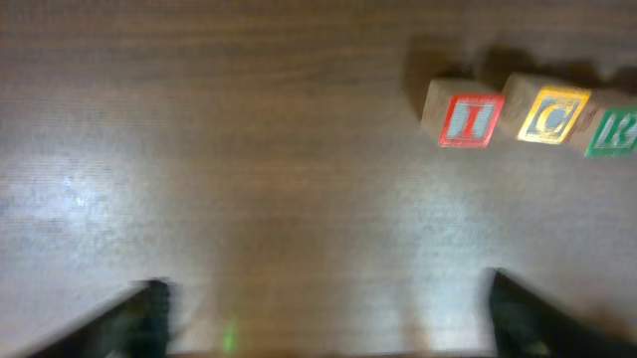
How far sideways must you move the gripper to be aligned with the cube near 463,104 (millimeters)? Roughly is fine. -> Best guess: 77 millimetres to the right.
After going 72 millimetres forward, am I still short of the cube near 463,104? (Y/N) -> Y
